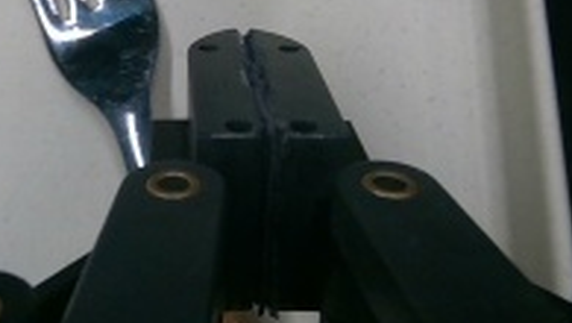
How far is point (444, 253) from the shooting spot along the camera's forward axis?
0.07m

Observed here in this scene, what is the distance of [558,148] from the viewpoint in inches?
4.29

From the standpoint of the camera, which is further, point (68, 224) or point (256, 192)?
point (68, 224)

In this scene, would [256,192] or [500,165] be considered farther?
[500,165]

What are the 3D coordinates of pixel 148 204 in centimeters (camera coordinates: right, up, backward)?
(-1.6, -0.5, -7.2)

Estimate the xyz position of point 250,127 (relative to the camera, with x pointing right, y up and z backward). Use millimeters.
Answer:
(-5, 5, -85)

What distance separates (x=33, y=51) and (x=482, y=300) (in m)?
0.10

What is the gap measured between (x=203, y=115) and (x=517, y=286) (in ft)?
0.14

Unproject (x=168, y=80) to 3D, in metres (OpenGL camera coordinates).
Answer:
(-0.021, 0.015, -0.113)

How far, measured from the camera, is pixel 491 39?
0.12 metres

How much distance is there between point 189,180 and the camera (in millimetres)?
77

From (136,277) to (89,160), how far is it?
0.06m

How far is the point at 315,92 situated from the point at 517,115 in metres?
0.04

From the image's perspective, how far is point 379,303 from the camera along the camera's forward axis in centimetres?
6.9

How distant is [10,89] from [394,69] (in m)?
0.08

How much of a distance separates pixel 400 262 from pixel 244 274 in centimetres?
2.8

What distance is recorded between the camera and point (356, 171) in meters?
0.08

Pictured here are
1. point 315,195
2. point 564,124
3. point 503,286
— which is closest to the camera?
point 503,286

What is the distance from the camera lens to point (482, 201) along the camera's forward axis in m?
0.12

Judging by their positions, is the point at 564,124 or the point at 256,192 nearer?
the point at 256,192

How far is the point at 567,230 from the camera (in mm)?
106

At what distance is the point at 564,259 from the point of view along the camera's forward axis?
0.349 ft

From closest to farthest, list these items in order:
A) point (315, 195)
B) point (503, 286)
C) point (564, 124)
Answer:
point (503, 286)
point (315, 195)
point (564, 124)
